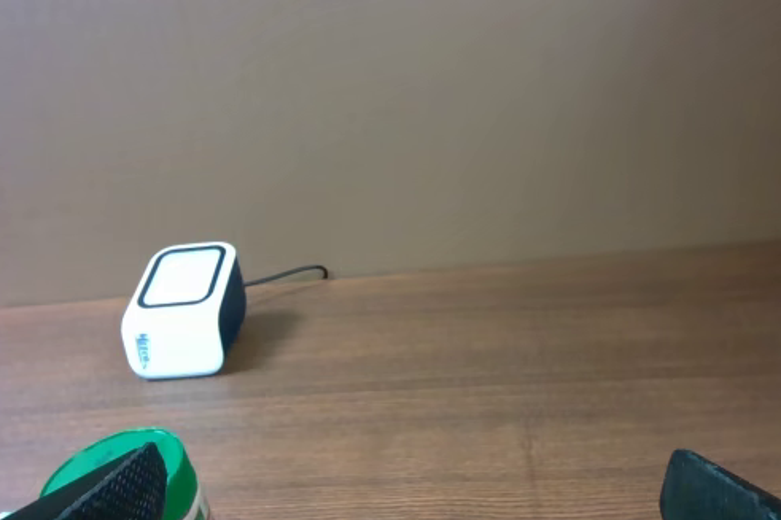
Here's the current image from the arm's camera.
Query: If someone said the camera shows the boxy white scanner on the gripper's left, would you disagree or agree?
A: disagree
B: agree
Result: B
Query: If a conveyor moved the boxy white scanner sideways until it reached the gripper, would it carry the boxy white scanner right or left in the camera image?
A: right
B: left
Result: A
